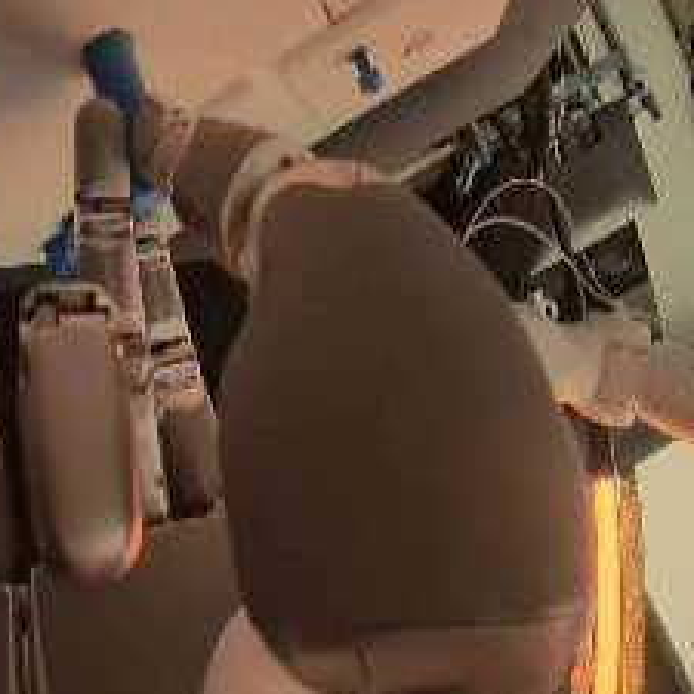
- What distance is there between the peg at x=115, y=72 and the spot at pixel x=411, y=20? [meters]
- 0.18 m
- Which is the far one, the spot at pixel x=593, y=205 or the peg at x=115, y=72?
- the spot at pixel x=593, y=205
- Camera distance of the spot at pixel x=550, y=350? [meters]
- 0.48 m
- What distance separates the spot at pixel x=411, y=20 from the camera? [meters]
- 0.21 m
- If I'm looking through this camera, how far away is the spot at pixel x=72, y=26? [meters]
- 0.09 m
